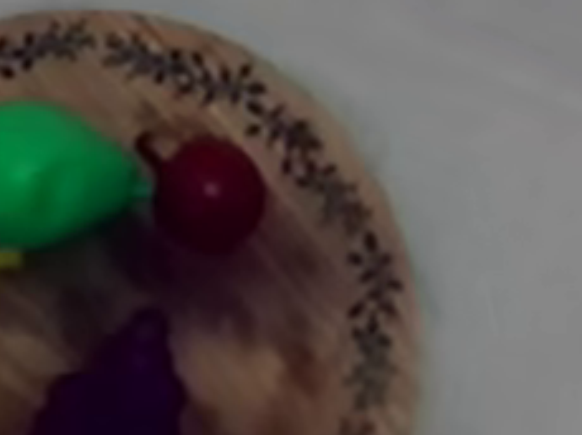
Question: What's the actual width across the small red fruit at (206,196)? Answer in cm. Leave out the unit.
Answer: 4.5

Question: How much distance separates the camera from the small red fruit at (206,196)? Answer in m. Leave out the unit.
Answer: 0.389

